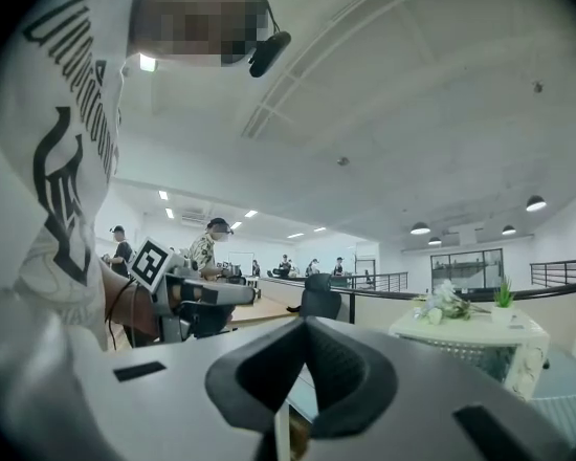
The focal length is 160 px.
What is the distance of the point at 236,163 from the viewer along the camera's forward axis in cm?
254.5

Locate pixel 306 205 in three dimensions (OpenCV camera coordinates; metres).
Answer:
(0.371, -0.508, 3.188)

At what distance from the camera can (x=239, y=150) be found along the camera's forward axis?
8.421ft

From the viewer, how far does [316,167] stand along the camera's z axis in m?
3.22

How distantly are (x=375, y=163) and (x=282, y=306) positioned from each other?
3312 millimetres

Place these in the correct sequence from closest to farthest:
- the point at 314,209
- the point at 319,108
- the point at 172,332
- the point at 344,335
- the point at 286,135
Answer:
the point at 344,335 → the point at 172,332 → the point at 319,108 → the point at 286,135 → the point at 314,209

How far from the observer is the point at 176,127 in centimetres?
207.8

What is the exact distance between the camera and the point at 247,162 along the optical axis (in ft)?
8.65

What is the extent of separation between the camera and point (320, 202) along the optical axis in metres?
3.34

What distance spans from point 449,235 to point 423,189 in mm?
3147

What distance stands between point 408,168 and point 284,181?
2799 mm

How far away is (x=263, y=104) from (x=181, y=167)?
4.971 ft

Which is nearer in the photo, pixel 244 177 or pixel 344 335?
pixel 344 335

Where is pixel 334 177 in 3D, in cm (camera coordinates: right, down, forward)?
(104.1, -121.7, 339.5)

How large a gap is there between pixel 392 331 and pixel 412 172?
3971 mm

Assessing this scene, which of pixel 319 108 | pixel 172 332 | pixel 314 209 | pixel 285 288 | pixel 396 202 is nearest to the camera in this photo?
pixel 172 332

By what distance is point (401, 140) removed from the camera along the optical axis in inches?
91.21

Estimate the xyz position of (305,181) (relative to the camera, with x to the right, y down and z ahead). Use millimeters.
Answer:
(341, -999, 3135)

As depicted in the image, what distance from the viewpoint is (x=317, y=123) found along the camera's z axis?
2397 millimetres

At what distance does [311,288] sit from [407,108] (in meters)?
3.04

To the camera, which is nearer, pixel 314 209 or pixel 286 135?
pixel 286 135

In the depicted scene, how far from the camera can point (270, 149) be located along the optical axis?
2812 millimetres

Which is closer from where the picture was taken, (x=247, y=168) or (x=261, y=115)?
(x=261, y=115)
